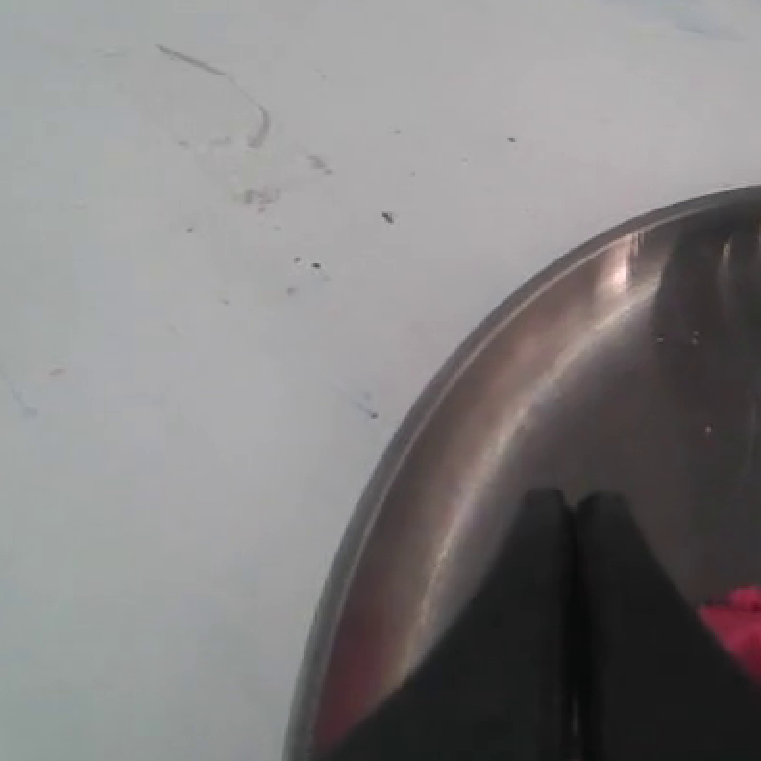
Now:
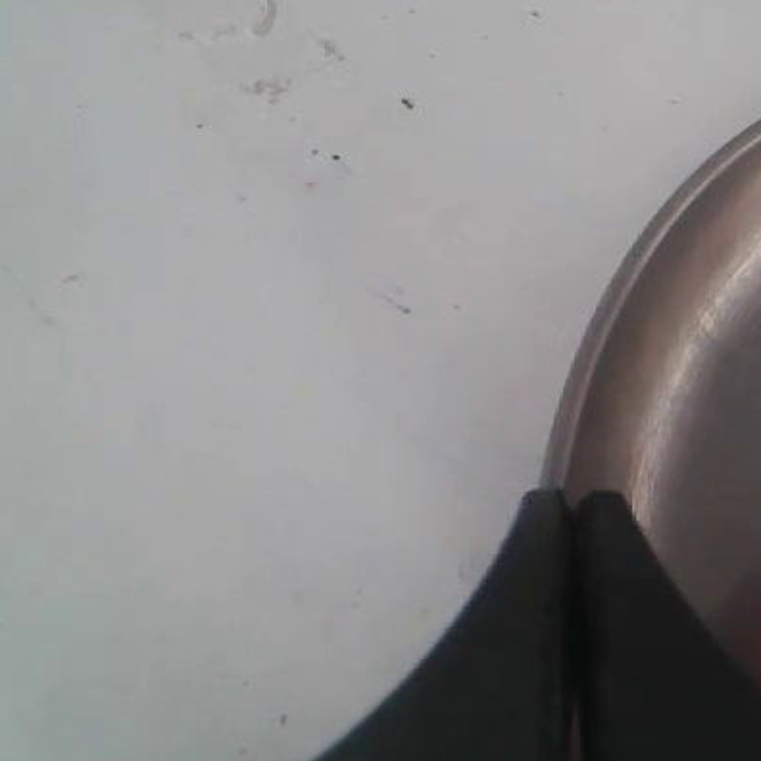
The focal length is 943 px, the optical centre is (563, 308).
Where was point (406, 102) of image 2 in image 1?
[386, 216]
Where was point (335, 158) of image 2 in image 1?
[315, 266]
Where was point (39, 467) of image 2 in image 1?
[10, 557]
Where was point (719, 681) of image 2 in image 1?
on the gripper
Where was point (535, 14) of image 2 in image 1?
[511, 139]
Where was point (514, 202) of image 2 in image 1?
[481, 315]
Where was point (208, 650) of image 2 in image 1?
[160, 745]
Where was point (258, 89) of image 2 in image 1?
[248, 198]
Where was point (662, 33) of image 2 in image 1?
[627, 162]
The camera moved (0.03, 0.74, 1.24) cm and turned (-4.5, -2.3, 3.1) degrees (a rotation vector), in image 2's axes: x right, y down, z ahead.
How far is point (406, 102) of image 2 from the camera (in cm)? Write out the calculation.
In image 1: (386, 216)
Lens distortion: small
With the camera's turn undone = (386, 216) rotated by (4.5, 2.3, -3.1) degrees = (417, 150)
Shift in y = 150 - 102 = 48 px
Pixels from centre = 150 - 308 = -158 px
Depth = (focal length × move down - pixels from centre × move ahead) / shift = (943 × 0.74 - (-158) × 1.24) / 48 = (697.82 - (-195.92)) / 48 = 893.74 / 48 = 18.6 cm
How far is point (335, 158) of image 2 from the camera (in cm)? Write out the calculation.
In image 1: (315, 266)
Lens distortion: small
With the camera's turn undone = (315, 266) rotated by (4.5, 2.3, -3.1) degrees = (350, 205)
Shift in y = 205 - 158 = 47 px
Pixels from centre = 205 - 308 = -103 px
Depth = (focal length × move down - pixels from centre × move ahead) / shift = (943 × 0.74 - (-103) × 1.24) / 47 = (697.82 - (-127.72)) / 47 = 825.54 / 47 = 17.6 cm
